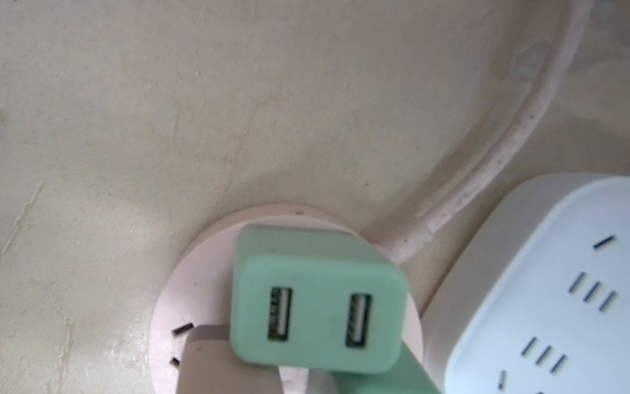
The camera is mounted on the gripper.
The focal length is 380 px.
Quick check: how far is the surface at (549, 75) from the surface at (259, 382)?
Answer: roughly 149 mm
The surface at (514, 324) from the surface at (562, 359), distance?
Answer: roughly 21 mm
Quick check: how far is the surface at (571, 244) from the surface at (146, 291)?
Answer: roughly 156 mm
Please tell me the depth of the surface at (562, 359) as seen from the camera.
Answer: roughly 150 mm
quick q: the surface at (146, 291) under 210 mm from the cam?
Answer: yes
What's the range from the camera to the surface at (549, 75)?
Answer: roughly 167 mm
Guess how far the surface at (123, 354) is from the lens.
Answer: roughly 151 mm
